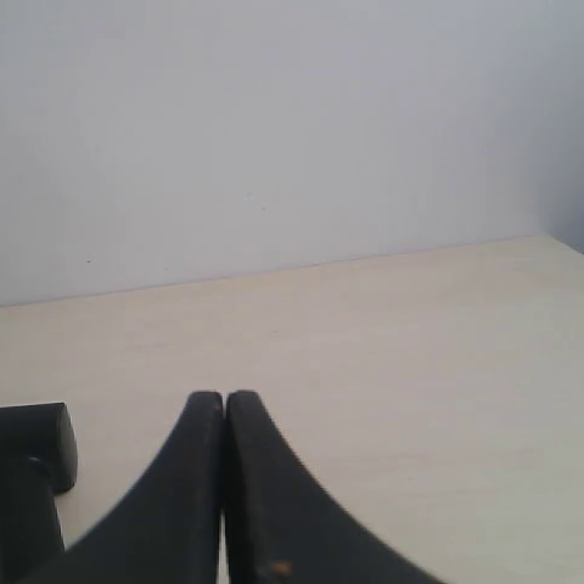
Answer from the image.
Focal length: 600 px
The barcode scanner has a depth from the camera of 38.8 cm.
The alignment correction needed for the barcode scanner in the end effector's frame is 13.5 cm left and 18.0 cm down.
